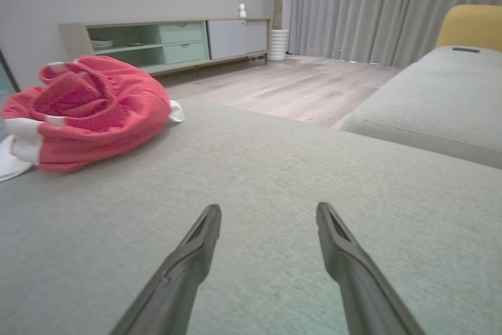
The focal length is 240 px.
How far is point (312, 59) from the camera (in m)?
3.459
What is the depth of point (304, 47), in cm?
371.6
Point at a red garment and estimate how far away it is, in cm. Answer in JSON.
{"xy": [82, 119], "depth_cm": 26.5}
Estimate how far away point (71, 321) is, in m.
0.148
